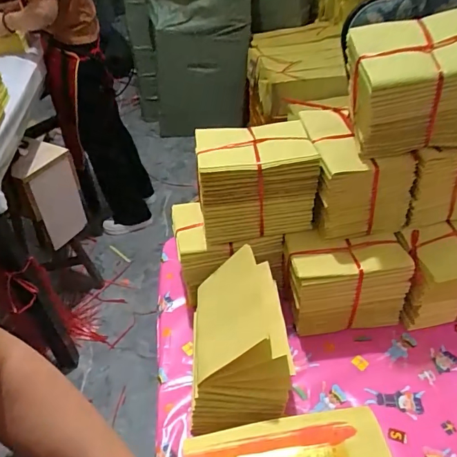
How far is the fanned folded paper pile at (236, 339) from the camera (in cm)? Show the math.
Opposite edges: (244, 244), (242, 425)
True span ≈ 24.2 cm
Apparent span = √((244 - 242)² + (425 - 244)²) = 181 px
Focal length ≈ 420 px
Depth = focal length × true span / apparent span = 420 × 24.2 / 181 = 56.2 cm
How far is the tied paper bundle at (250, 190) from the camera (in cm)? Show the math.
Opposite edges: (197, 181), (318, 181)
True span ≈ 18.0 cm
Apparent span = 318 - 197 = 121 px
Depth = focal length × true span / apparent span = 420 × 18.0 / 121 = 62.5 cm
